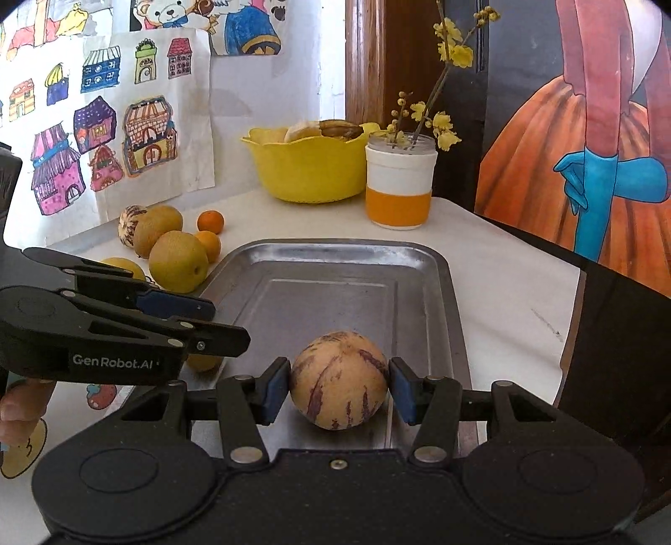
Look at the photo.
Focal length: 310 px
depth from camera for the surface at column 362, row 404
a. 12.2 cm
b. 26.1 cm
a. 12.2 cm
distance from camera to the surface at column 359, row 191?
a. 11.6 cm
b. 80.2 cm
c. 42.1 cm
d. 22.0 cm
c. 42.1 cm
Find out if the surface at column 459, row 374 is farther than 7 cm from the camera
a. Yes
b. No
a. Yes
